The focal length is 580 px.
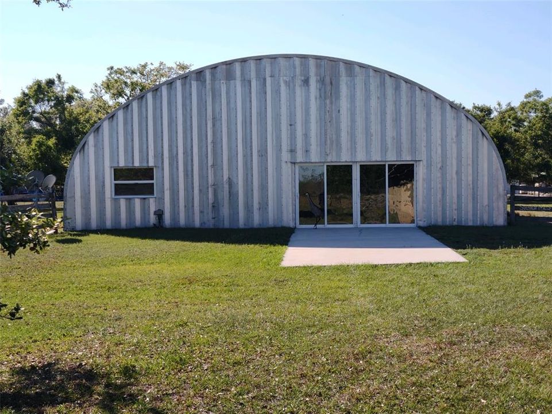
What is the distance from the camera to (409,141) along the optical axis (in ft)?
58.4

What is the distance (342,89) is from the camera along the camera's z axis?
1794 centimetres

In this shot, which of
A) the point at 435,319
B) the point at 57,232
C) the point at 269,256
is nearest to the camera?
the point at 57,232

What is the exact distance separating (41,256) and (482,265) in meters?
8.94

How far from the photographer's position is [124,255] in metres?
12.6

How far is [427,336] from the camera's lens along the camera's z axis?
608 cm

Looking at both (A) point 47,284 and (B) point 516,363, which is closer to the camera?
(B) point 516,363

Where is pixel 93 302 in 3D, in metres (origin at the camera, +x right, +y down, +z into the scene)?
(-2.50, 1.30, 7.98)

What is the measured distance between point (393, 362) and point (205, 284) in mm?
4308

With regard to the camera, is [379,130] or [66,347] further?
[379,130]

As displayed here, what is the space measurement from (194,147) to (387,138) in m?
5.96

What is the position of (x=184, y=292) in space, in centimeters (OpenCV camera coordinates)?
(-134, 125, 852)

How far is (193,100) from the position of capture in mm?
18250

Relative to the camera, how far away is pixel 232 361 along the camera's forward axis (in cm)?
547

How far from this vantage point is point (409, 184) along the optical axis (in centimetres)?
1800

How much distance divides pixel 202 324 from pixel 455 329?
280 cm

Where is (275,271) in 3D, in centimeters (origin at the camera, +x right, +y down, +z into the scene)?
(-1, 112, 1023)

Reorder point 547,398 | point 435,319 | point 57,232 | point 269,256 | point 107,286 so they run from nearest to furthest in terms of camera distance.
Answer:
point 547,398, point 57,232, point 435,319, point 107,286, point 269,256

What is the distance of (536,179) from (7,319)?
38.9 m

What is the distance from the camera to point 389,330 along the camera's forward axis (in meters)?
6.31

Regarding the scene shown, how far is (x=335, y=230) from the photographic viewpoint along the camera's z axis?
1733 cm

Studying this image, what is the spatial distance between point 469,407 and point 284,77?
14.7 meters

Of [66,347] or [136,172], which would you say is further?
[136,172]
